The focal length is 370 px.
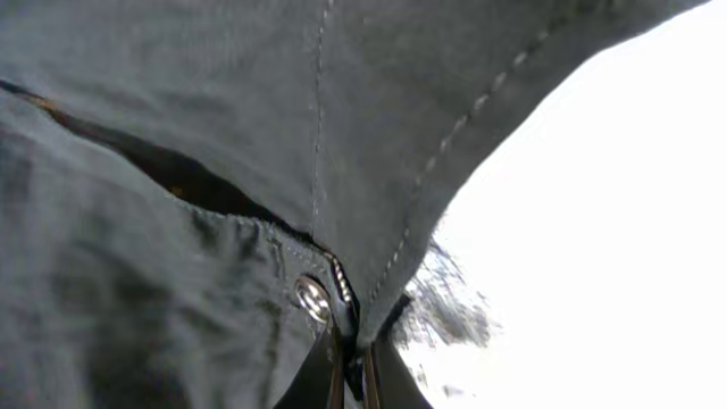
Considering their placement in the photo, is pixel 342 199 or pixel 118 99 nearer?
pixel 342 199

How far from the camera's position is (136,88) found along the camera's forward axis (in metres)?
0.133

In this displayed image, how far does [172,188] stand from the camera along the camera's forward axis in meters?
0.138

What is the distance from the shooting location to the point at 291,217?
121mm

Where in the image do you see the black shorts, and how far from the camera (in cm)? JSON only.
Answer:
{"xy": [170, 135], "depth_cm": 13.4}

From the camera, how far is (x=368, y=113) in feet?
0.322

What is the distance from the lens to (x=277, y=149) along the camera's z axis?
0.118m

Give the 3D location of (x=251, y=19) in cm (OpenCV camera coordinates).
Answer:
(-3.2, -5.4, 10.8)

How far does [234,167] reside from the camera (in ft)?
0.417

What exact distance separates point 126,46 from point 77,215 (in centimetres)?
8.0

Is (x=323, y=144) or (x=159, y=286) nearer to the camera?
(x=323, y=144)

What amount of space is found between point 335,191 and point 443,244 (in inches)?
1.33

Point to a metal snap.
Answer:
(311, 297)

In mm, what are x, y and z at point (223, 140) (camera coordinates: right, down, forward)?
(-47, -21, 126)

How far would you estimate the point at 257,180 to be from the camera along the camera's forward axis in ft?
0.408

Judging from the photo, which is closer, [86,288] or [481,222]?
[481,222]

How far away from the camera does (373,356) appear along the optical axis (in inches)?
2.80

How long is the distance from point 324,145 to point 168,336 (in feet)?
0.357
